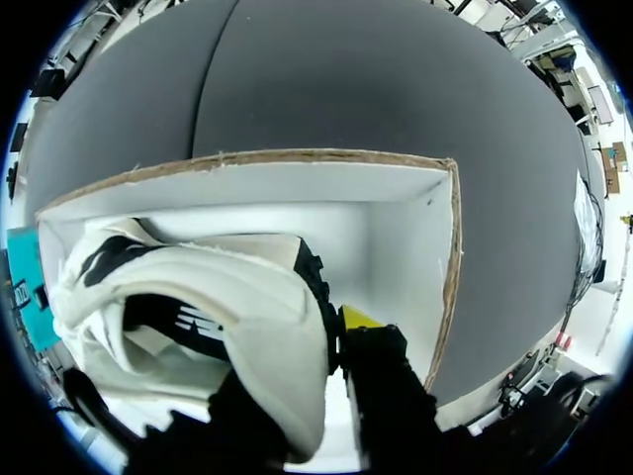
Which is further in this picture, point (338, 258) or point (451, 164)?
point (338, 258)

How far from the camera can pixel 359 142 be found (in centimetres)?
16.4

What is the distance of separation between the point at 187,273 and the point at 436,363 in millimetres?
116

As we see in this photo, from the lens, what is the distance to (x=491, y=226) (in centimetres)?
18.0

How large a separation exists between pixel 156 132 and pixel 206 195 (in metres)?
0.152

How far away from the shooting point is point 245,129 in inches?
6.15

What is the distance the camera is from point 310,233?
0.160 meters

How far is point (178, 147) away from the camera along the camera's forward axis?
0.152 meters

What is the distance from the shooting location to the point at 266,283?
73 mm

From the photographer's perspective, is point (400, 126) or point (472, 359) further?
point (472, 359)

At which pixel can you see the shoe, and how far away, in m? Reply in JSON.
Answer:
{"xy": [226, 297], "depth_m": 0.063}

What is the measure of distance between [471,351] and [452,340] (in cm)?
6.0

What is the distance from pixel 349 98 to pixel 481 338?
1.095ft

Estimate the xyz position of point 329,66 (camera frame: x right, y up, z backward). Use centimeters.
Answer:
(0.9, 16.2, -15.5)

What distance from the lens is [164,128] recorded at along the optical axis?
0.487ft

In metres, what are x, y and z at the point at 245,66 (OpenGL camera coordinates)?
(-0.075, 0.167, -0.149)

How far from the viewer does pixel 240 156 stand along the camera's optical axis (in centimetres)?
6.1
